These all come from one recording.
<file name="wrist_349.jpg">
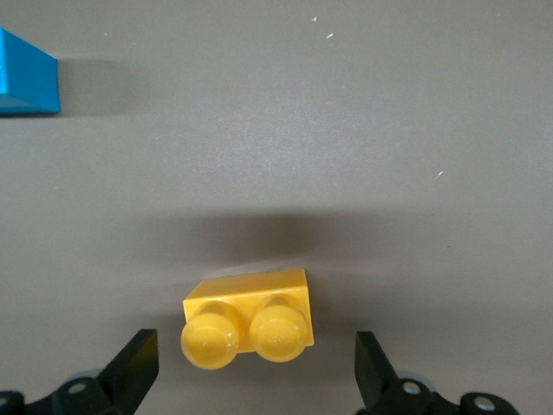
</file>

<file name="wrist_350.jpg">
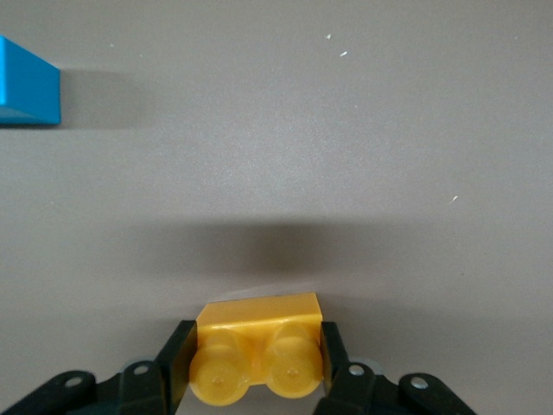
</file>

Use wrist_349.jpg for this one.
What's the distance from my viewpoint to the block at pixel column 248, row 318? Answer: approx. 0.165 m
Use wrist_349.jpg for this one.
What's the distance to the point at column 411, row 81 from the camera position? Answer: approx. 0.190 m
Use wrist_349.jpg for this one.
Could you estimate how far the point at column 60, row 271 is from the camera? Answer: approx. 0.201 m
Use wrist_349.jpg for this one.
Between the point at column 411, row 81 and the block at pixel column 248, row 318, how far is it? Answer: approx. 0.158 m
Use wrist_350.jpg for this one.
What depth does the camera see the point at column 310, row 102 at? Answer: approx. 0.184 m
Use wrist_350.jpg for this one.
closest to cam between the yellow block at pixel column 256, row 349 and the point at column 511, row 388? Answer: the yellow block at pixel column 256, row 349
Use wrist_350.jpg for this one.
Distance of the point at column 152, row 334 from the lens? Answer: approx. 0.191 m
